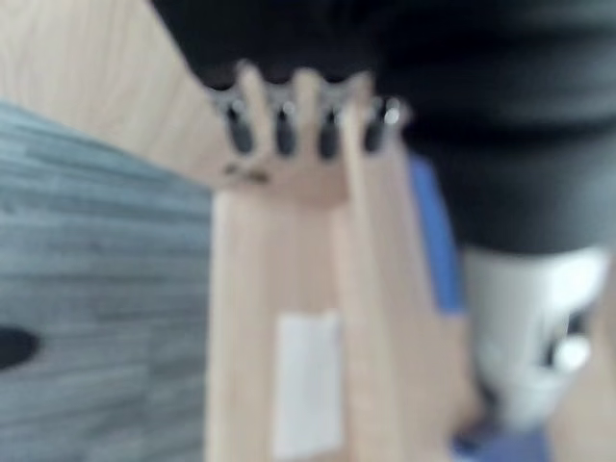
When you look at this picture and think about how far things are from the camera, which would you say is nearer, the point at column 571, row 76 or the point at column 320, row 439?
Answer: the point at column 571, row 76
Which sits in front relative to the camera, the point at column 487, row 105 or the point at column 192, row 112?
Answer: the point at column 487, row 105
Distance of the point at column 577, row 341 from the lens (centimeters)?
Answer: 11.4 cm
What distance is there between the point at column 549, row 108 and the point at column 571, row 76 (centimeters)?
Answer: 0.7 cm
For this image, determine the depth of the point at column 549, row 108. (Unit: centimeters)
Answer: 6.6 cm
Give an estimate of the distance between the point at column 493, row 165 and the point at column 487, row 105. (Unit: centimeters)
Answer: 1.5 cm
